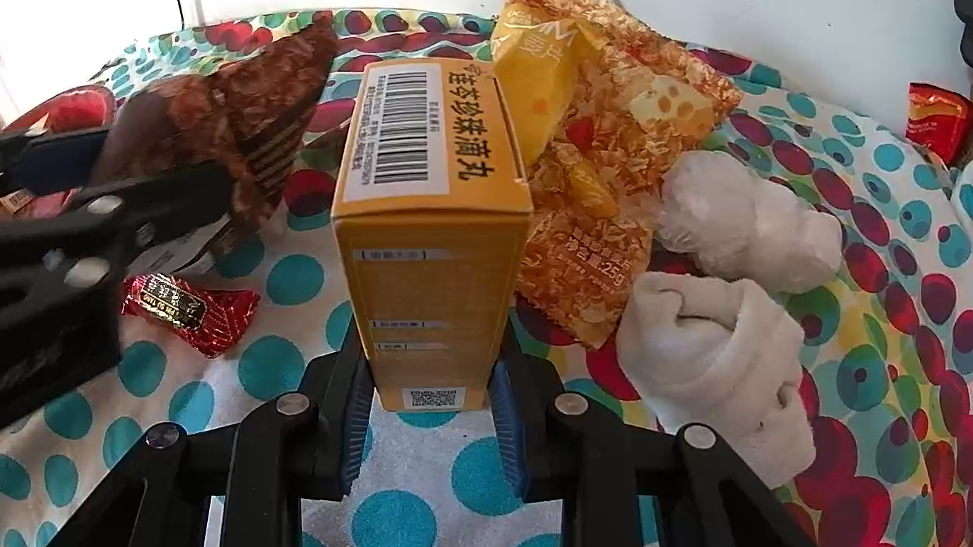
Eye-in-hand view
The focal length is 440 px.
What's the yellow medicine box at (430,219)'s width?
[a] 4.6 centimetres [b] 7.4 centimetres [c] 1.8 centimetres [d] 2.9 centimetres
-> d
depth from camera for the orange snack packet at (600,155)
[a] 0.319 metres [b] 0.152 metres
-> b
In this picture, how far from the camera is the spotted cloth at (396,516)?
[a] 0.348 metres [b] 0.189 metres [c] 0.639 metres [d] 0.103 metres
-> d
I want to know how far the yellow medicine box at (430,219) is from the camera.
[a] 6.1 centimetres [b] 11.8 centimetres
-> a
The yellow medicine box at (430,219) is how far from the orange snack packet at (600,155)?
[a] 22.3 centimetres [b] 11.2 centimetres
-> b
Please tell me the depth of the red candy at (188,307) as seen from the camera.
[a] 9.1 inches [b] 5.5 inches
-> b
